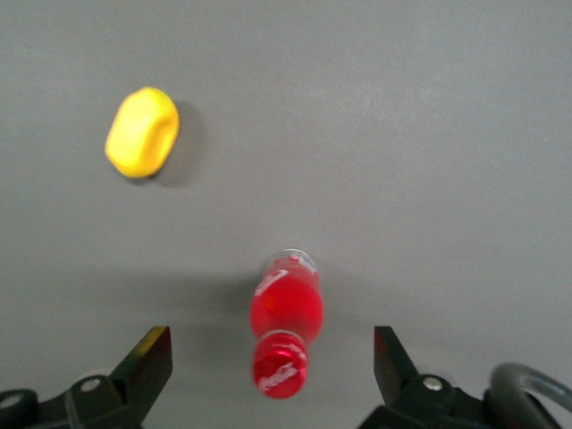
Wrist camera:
Q: How close are the fingertips to the coke bottle at (286,322), distance-wise? Reply in plain English.
A: roughly 4.2 cm
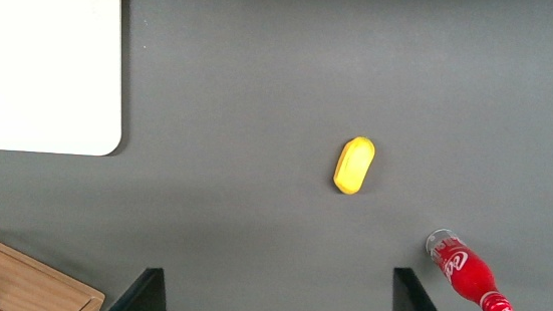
Q: How close are the fingertips to the bottle, distance-wise? Reply in plain English.
A: roughly 39.5 cm
